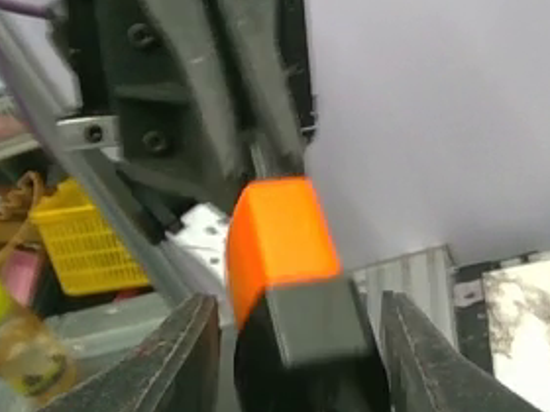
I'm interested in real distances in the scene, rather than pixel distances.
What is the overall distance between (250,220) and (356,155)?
0.639m

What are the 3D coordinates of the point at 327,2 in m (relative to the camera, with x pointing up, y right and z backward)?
(0.177, 0.046, -0.672)

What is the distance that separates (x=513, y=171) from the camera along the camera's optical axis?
768 millimetres

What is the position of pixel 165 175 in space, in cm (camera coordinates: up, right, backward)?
(0.8, -3.0, -21.7)

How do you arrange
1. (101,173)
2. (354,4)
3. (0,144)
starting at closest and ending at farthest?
1. (101,173)
2. (354,4)
3. (0,144)

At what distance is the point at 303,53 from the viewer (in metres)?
0.236

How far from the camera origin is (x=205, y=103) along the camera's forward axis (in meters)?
0.172

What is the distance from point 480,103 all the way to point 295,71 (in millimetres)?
527

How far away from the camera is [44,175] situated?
8.094ft

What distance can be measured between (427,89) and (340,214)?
179 millimetres

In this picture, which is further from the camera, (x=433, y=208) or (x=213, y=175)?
(x=433, y=208)

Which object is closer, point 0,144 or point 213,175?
point 213,175

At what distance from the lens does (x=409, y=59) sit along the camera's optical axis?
2.295 feet

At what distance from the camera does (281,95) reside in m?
0.175

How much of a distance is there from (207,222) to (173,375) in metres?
0.485

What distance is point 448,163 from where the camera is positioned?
770mm

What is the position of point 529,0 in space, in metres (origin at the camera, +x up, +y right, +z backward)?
(0.177, 0.219, -0.649)

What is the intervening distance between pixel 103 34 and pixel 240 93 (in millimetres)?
62

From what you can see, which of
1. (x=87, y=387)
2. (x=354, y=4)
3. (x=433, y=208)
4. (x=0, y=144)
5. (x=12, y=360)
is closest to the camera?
(x=87, y=387)

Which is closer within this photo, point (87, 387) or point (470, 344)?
point (87, 387)

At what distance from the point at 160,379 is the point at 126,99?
138 mm

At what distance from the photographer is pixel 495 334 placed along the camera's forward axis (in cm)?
73.5

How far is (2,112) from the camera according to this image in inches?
93.03
